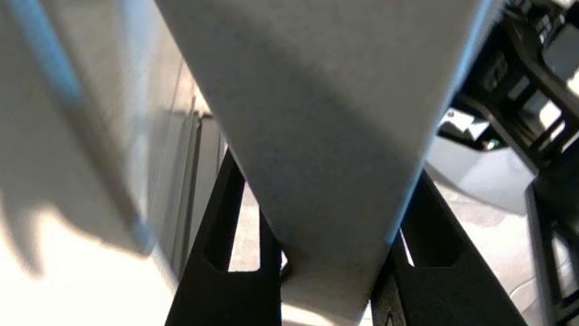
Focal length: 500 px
What's the as-the-crow-flies distance from pixel (514, 257) to pixel (553, 262), in centimetres? Return JSON. Answer: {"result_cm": 98.8}
From this vantage point, how far off is pixel (562, 65), in centimetres? Return JSON. Answer: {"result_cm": 104.8}
Which of pixel (534, 92) and pixel (514, 257) is the camera farther from? Return JSON. Answer: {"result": "pixel (514, 257)"}
Compare the depth of pixel (481, 110) and pixel (553, 262). Which is farther? Return JSON. Answer: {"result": "pixel (481, 110)"}
Determine whether pixel (499, 106) is positioned at a distance of less than 50 centimeters from the camera. Return JSON. Answer: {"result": false}
Compute the depth of pixel (507, 166) in camera coordinates. Report lengths in centimetres. Return JSON. Answer: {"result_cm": 103.8}
Now find how far pixel (481, 110) is from pixel (534, 92). Report lengths in centimetres. Return JSON. Answer: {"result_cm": 9.0}
Based on this photo, what's the distance between pixel (499, 106) and pixel (507, 166), in centimetres? Return JSON. Answer: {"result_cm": 17.7}
